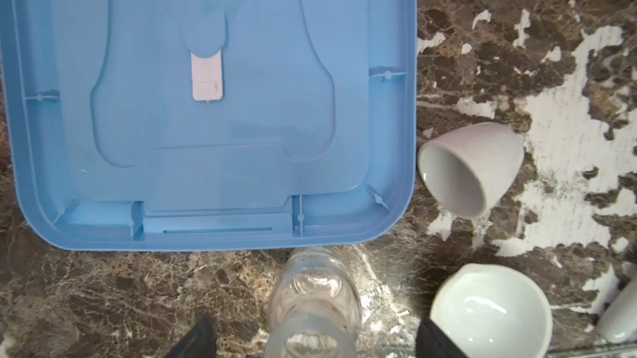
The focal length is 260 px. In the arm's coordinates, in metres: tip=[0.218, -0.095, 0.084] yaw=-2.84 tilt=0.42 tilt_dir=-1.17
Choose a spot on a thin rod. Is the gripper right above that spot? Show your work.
Thin rod: at (606, 351)
Where the gripper would land: (310, 332)
Error right in the picture ≈ 0.184 m
Error up in the picture ≈ -0.053 m
Picture right, in the arm's axes = (cos(yaw), sin(yaw)) = (cos(-2.84), sin(-2.84)) = (-0.955, -0.297)
Picture up, in the arm's axes = (-sin(yaw), cos(yaw)) = (0.297, -0.955)
Move = error right × picture right + error up × picture up = 0.184 × (-0.955, -0.297) + (-0.053) × (0.297, -0.955) = (-0.191, -0.004) m
New position = tip + move = (0.218, -0.095) + (-0.191, -0.004) = (0.027, -0.099) m
Distance to move = √((-0.191)² + (-0.004)²) = 0.191 m
Lined up (within 0.02 m)? 0.191 ≥ 0.02, so no
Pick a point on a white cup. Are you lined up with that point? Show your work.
White cup: at (471, 168)
Where the gripper would land: (310, 332)
Error right in the picture ≈ 0.074 m
Error up in the picture ≈ 0.056 m
Picture right, in the arm's axes = (cos(yaw), sin(yaw)) = (cos(-2.84), sin(-2.84)) = (-0.955, -0.297)
Picture up, in the arm's axes = (-sin(yaw), cos(yaw)) = (0.297, -0.955)
Move = error right × picture right + error up × picture up = 0.074 × (-0.955, -0.297) + 0.056 × (0.297, -0.955) = (-0.054, -0.075) m
New position = tip + move = (0.218, -0.095) + (-0.054, -0.075) = (0.164, -0.170) m
Distance to move = √((-0.054)² + (-0.075)²) = 0.092 m
Lined up (within 0.02 m)? 0.092 ≥ 0.02, so no
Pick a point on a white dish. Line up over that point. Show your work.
White dish: at (492, 318)
Where the gripper would land: (310, 332)
Error right in the picture ≈ 0.104 m
Error up in the picture ≈ -0.027 m, after correcting for the viewing angle (in raw pixels, the point is above the landing spot)
Picture right, in the arm's axes = (cos(yaw), sin(yaw)) = (cos(-2.84), sin(-2.84)) = (-0.955, -0.297)
Picture up, in the arm's axes = (-sin(yaw), cos(yaw)) = (0.297, -0.955)
Move = error right × picture right + error up × picture up = 0.104 × (-0.955, -0.297) + (-0.027) × (0.297, -0.955) = (-0.107, -0.005) m
New position = tip + move = (0.218, -0.095) + (-0.107, -0.005) = (0.111, -0.100) m
Distance to move = √((-0.107)² + (-0.005)²) = 0.107 m
Already lined up (within 0.02 m)? 0.107 ≥ 0.02, so no
